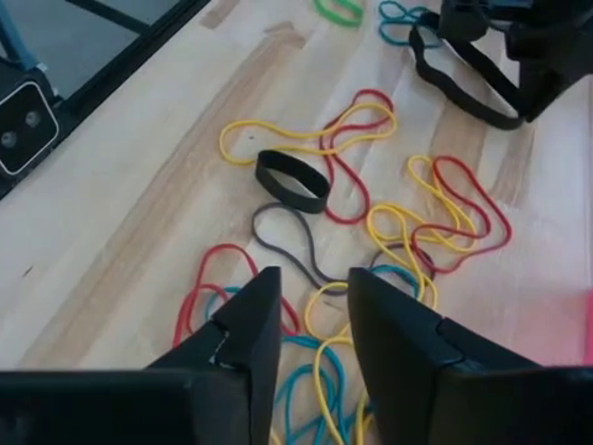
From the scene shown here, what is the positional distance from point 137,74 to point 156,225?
132 mm

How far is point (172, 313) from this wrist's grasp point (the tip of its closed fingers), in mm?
137

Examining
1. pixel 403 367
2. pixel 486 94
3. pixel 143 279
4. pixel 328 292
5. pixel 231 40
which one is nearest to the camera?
pixel 403 367

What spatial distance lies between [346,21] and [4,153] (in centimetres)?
31.4

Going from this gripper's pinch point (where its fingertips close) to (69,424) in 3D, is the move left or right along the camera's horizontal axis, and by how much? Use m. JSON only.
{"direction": "left", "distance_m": 0.028}

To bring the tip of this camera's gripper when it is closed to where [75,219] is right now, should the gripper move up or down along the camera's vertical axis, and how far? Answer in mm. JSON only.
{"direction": "up", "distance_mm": 20}

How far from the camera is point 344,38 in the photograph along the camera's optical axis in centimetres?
37.5

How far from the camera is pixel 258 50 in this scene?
0.343 metres

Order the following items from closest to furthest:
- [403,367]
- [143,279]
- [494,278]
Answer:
[403,367], [143,279], [494,278]

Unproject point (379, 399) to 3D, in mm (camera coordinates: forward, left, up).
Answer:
(86, -18, -37)

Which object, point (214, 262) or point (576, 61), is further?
point (576, 61)

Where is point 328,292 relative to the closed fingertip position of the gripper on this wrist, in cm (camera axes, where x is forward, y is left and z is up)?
(13.5, -1.1, -2.4)

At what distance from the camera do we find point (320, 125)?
31.3 centimetres

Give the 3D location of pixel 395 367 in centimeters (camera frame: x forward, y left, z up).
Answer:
(7.7, -1.9, -2.8)

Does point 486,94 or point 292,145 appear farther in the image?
point 486,94

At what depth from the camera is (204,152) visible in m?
0.278

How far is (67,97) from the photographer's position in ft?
0.900

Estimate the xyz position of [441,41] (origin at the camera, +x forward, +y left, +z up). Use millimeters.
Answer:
(402, -144, 180)

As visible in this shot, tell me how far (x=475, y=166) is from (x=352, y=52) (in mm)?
149

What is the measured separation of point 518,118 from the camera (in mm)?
352

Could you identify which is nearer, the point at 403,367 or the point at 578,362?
the point at 403,367

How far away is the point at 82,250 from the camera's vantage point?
22.5cm

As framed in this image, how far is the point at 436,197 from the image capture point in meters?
0.302

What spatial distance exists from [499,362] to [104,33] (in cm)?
172.4

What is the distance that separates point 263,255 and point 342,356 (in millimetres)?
75

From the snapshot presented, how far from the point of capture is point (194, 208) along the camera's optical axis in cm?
25.4

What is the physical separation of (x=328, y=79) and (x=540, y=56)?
0.514 feet
